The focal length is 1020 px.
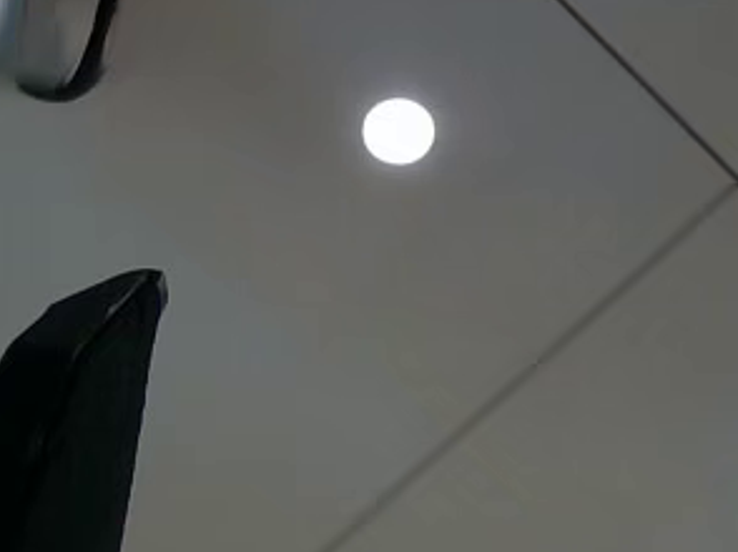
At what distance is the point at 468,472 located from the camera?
2.429 feet

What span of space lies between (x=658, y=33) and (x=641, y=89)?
3.6 cm

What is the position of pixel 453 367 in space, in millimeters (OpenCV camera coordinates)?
(57, 60, 699)

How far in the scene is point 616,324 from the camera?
694 millimetres

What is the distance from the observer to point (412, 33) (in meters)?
0.58

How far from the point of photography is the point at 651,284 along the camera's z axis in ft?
2.24

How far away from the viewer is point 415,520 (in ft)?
2.48

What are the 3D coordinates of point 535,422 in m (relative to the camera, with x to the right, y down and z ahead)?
(0.117, 0.101, 0.725)

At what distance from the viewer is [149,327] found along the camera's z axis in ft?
0.37

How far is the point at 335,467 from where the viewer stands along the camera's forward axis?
2.387ft

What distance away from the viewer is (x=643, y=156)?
2.108 ft

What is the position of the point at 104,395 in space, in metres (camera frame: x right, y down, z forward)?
(-0.024, 0.011, 0.095)

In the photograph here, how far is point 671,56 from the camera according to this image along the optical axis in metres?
0.61
